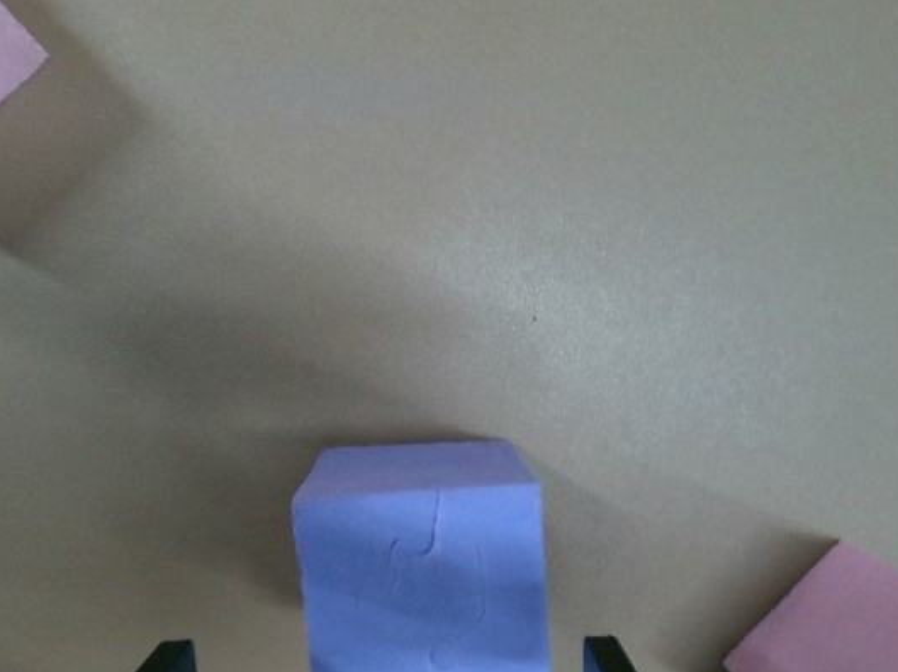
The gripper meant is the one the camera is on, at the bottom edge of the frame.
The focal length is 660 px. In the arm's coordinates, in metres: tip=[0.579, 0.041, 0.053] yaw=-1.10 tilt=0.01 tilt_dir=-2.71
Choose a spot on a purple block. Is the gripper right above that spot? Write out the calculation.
Purple block: pixel (418, 537)
Spot straight below the gripper: (391, 647)
Offset right in the picture ≈ 0.007 m
Offset up in the picture ≈ 0.030 m
Picture right, in the arm's axes = (cos(yaw), sin(yaw)) = (cos(-1.10), sin(-1.10)) = (0.454, -0.891)
Picture up, in the arm's axes = (-sin(yaw), cos(yaw)) = (0.891, 0.454)
Move = offset right * picture right + offset up * picture up = 0.007 * (0.454, -0.891) + 0.030 * (0.891, 0.454) = (0.030, 0.007) m
Goal = tip + move = (0.579, 0.041) + (0.030, 0.007) = (0.609, 0.048) m
Distance to move = sqrt(0.030^2 + 0.007^2) = 0.031 m
Lined up (within 0.02 m)? 0.031 >= 0.02, so no
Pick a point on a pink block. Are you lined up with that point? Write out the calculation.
Pink block: pixel (859, 664)
Spot straight below the gripper: (391, 647)
Offset right in the picture ≈ 0.129 m
Offset up in the picture ≈ -0.015 m
Picture right, in the arm's axes = (cos(yaw), sin(yaw)) = (cos(-1.10), sin(-1.10)) = (0.454, -0.891)
Picture up, in the arm's axes = (-sin(yaw), cos(yaw)) = (0.891, 0.454)
Move = offset right * picture right + offset up * picture up = 0.129 * (0.454, -0.891) + (-0.015) * (0.891, 0.454) = (0.045, -0.122) m
Goal = tip + move = (0.579, 0.041) + (0.045, -0.122) = (0.624, -0.081) m
Distance to move = sqrt(0.045^2 + (-0.122)^2) = 0.130 m
Lined up (within 0.02 m)? 0.130 >= 0.02, so no
